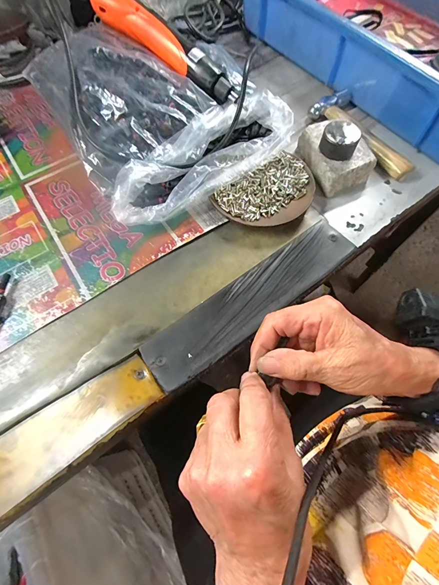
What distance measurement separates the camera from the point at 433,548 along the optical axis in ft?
0.542

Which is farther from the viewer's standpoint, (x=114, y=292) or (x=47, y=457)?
(x=114, y=292)

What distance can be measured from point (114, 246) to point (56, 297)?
0.245 ft

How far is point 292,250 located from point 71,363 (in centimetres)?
22.8

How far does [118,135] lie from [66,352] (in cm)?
23.7

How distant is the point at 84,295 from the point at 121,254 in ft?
0.181

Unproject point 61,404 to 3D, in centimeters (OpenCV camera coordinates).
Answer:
(-12.8, 9.1, 23.5)

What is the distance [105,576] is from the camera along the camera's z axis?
1.202 feet

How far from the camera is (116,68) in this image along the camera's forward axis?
0.323 m

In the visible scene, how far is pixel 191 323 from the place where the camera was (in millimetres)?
260

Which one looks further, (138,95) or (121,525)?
(121,525)

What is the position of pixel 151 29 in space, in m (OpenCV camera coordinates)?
(-0.079, -0.307, 0.337)

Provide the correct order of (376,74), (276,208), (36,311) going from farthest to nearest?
(376,74) → (276,208) → (36,311)

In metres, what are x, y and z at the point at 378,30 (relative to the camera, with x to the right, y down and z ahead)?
(0.266, -0.438, 0.483)

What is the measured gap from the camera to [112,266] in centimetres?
29.1

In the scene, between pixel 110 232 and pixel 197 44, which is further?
pixel 197 44

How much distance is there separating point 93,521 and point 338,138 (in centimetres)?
56.3

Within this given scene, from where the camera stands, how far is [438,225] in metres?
1.109

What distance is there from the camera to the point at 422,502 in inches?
7.63

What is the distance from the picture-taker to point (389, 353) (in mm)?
202

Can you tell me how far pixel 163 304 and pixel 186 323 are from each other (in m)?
0.033

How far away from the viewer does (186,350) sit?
249mm

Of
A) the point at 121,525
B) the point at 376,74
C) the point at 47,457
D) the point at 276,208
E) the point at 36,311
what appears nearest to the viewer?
the point at 47,457
